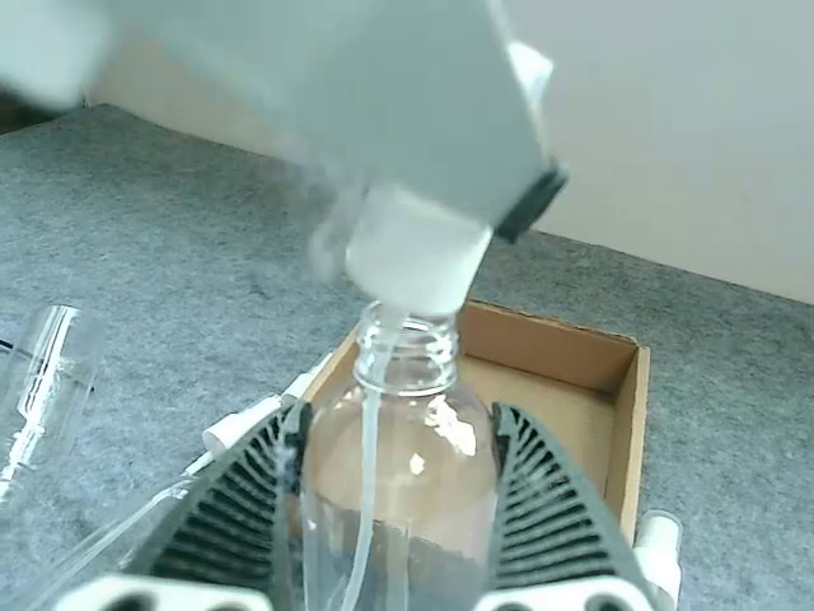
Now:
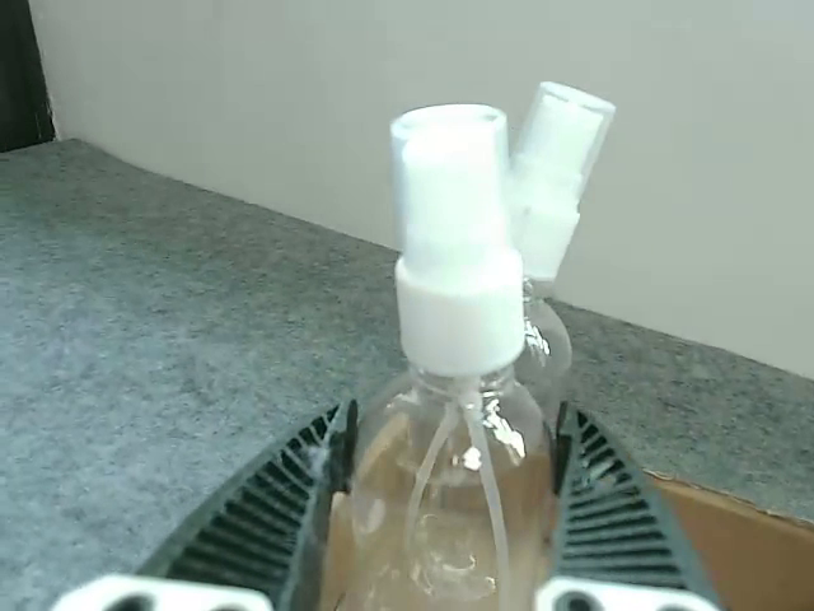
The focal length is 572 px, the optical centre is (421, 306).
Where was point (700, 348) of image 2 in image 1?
[589, 247]
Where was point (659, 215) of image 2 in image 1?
[558, 157]
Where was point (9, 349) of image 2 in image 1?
[130, 273]
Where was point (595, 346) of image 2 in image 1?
[518, 250]
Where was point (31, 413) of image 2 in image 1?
[161, 309]
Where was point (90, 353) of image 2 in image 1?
[184, 272]
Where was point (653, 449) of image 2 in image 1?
[544, 310]
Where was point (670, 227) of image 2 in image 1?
[566, 165]
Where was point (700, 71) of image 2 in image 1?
[576, 59]
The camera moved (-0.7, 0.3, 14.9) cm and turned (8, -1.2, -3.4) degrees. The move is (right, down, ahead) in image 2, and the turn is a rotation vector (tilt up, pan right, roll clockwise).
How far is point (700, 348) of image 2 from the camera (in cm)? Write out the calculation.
In image 1: (589, 247)
Lens distortion: small
With the camera's turn undone = (589, 247) rotated by (-8, 1.2, 3.4) degrees = (602, 337)
Disparity in x = 602 − 700 = -98 px
Pixels from centre = 602 − 421 = 181 px
Depth = (focal length × move right − pixels from centre × move ahead) ÷ disparity = (572 × (-0.7) − 181 × 14.9) ÷ (-98) = (-400.4 − 2696.9) ÷ (-98) = -3097.3 ÷ (-98) = 31.6 cm
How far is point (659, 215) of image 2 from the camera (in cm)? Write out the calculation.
In image 1: (558, 157)
Lens distortion: small
With the camera's turn undone = (558, 157) rotated by (-8, 1.2, 3.4) degrees = (573, 248)
Disparity in x = 573 − 659 = -86 px
Pixels from centre = 573 − 421 = 152 px
Depth = (focal length × move right − pixels from centre × move ahead) ÷ disparity = (572 × (-0.7) − 152 × 14.9) ÷ (-86) = (-400.4 − 2264.8) ÷ (-86) = -2665.2 ÷ (-86) = 31.0 cm
